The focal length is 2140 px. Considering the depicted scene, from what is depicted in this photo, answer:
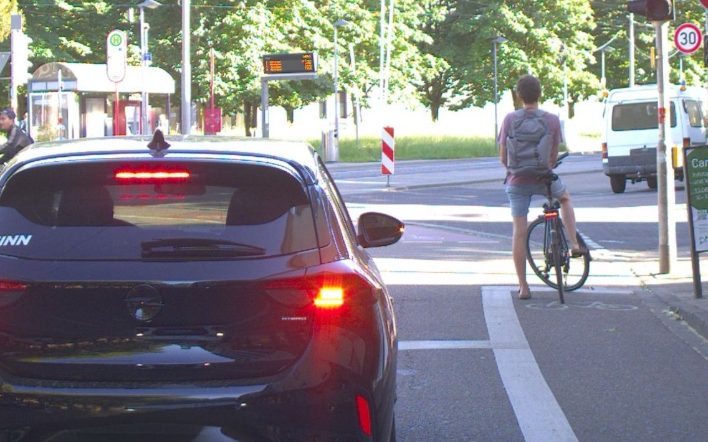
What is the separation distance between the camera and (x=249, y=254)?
7.04m

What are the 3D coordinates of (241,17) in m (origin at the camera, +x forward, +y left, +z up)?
(75.81, 4.01, 7.22)

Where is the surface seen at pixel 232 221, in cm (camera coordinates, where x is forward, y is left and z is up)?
(729, 42, 0)

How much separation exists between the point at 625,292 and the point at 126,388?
12.1m

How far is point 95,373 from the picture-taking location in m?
6.93

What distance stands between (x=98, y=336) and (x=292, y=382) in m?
0.68

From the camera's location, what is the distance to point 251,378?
6.96 meters

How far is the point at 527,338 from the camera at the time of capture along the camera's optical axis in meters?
14.9

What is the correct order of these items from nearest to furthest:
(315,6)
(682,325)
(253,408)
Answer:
1. (253,408)
2. (682,325)
3. (315,6)

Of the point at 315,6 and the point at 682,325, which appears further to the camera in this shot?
the point at 315,6

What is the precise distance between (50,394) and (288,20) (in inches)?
2783

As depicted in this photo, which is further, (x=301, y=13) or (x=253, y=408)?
(x=301, y=13)

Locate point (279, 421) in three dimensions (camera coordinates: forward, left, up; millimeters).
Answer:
(6985, 244, -649)

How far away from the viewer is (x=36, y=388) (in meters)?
6.94

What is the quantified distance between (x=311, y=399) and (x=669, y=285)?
13179 mm

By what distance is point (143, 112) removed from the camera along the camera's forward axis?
6327cm

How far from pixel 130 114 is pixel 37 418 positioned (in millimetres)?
56604

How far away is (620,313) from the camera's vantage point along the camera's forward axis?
17216 millimetres

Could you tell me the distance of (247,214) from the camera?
24.0 feet

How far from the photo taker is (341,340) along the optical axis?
7.00m

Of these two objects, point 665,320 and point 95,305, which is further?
point 665,320

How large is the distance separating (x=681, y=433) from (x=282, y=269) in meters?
3.96

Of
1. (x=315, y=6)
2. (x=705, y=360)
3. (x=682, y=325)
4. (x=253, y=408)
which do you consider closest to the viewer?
(x=253, y=408)
